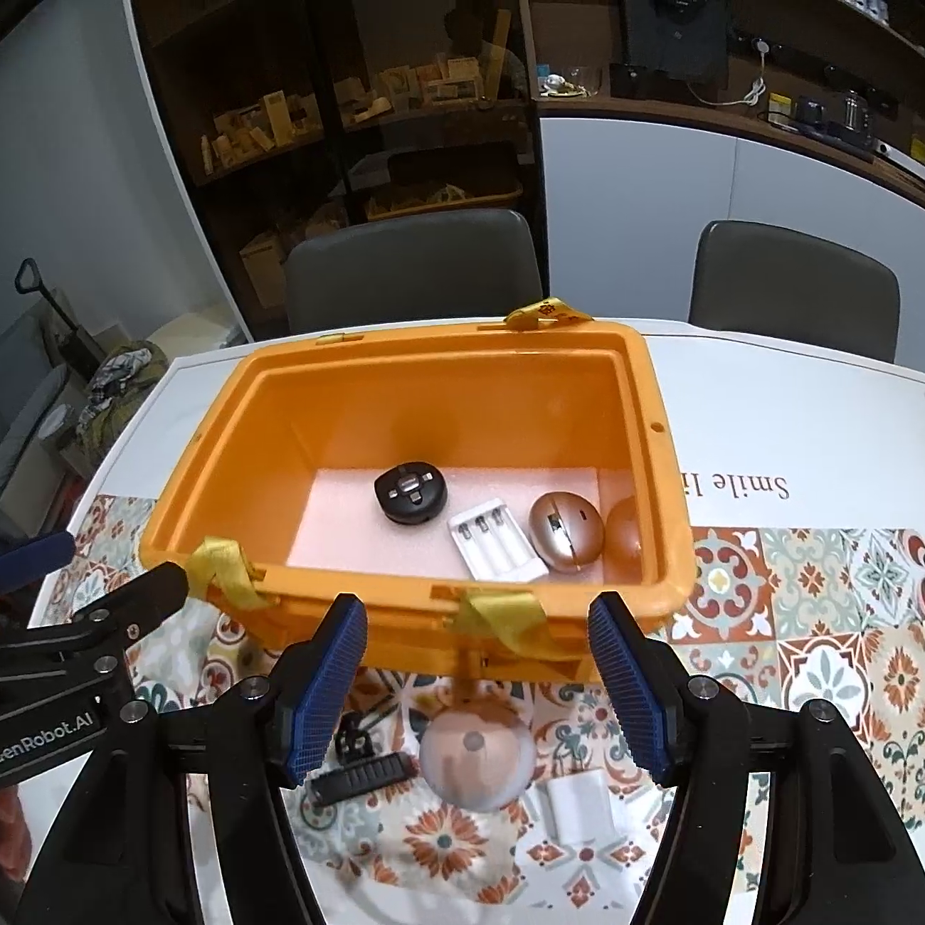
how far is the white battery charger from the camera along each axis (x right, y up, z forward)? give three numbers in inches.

(0.6, -1.5, 12.7)

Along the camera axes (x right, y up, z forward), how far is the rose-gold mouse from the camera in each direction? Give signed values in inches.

(2.4, -1.1, 11.7)

